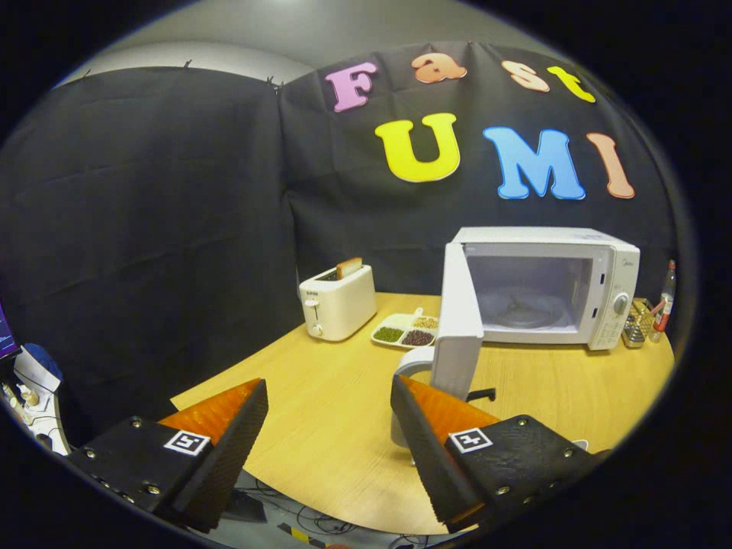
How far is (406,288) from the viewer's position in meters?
0.921

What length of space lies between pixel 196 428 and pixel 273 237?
949 mm

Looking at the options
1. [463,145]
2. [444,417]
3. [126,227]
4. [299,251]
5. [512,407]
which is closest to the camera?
[444,417]

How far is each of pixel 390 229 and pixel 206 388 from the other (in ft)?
2.639

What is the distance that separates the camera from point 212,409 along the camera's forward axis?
0.270 ft

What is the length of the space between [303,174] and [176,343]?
0.884m

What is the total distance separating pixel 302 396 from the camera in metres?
0.393

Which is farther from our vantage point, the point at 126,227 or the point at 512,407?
the point at 126,227

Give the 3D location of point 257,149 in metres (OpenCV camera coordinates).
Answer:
(-0.413, -0.589, 0.817)

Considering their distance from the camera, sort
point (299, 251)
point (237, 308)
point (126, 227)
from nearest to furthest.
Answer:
point (126, 227) < point (237, 308) < point (299, 251)

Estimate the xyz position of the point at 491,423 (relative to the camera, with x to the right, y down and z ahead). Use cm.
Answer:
(5.8, 7.2, 7.9)

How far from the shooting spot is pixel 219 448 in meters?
0.056

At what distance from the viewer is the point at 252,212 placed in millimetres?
841

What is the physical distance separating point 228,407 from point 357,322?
0.545m

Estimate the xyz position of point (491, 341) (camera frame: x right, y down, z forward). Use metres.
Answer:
(0.270, 0.157, 0.464)

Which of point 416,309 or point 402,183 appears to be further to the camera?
point 402,183

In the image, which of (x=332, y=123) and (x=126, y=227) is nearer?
(x=126, y=227)

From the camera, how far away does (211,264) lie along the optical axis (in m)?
0.719

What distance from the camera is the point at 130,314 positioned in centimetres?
47.4

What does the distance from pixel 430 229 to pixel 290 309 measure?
2.218ft

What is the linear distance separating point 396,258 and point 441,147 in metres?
0.498

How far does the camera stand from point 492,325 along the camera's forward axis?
1.530ft

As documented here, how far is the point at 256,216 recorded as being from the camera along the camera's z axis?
856mm
